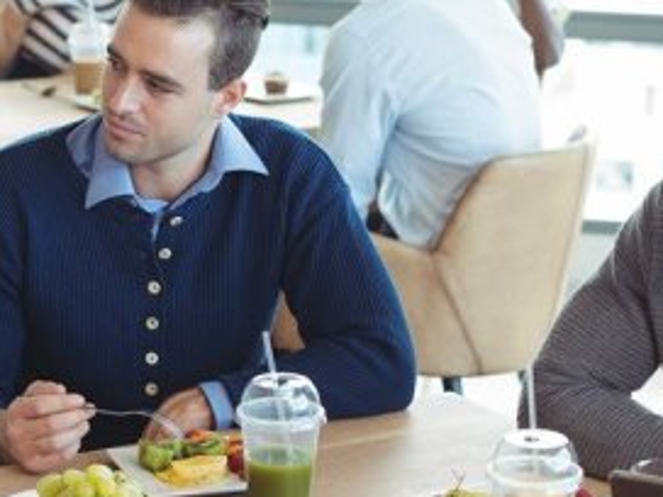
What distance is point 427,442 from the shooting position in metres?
2.50

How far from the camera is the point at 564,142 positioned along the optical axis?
14.8 feet

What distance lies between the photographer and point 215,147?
2786mm

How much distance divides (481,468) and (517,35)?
202cm

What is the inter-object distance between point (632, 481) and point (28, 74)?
3475 millimetres

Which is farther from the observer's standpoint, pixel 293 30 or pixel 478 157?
pixel 293 30

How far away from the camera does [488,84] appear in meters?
4.15

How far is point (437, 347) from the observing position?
13.4 ft

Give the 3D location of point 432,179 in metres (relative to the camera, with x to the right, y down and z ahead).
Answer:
(0.19, -0.13, 4.21)

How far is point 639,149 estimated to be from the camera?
626 cm

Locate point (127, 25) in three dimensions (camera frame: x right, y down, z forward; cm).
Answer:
(-25, -28, 276)

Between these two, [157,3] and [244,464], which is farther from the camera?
[157,3]

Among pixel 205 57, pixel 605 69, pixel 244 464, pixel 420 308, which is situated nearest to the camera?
pixel 244 464

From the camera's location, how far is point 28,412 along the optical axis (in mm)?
2352

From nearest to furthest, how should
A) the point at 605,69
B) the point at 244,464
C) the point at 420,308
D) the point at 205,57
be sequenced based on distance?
1. the point at 244,464
2. the point at 205,57
3. the point at 420,308
4. the point at 605,69

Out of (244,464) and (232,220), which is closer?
(244,464)

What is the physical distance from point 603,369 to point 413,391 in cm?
24

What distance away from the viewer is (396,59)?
412cm

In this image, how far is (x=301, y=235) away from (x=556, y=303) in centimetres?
147

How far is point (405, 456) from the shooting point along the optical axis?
96.7 inches

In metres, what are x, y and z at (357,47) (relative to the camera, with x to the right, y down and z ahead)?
(0.05, -0.37, 4.13)

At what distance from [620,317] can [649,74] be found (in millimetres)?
3625

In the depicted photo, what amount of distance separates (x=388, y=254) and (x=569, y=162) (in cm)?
37
